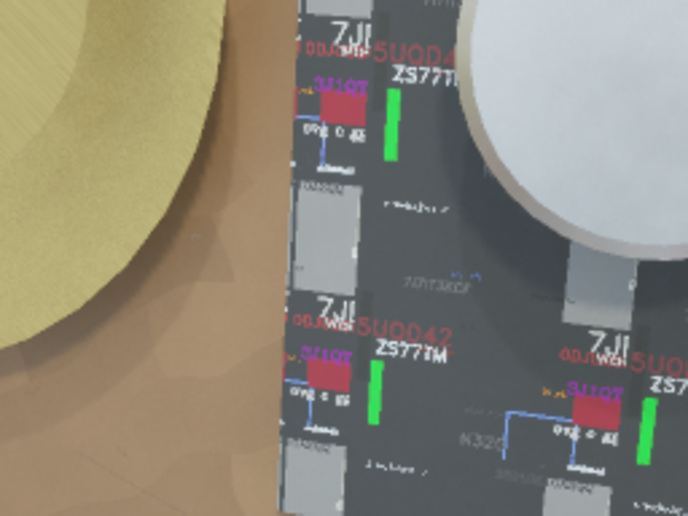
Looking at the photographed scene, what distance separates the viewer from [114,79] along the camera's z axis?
33.3 cm

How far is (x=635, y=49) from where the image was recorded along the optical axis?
0.863ft

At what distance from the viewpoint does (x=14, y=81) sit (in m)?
0.346

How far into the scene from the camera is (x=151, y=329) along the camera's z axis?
13.99 inches

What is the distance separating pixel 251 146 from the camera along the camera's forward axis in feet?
1.104

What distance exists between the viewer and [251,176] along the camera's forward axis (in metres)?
0.338

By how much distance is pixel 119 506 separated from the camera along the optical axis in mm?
370
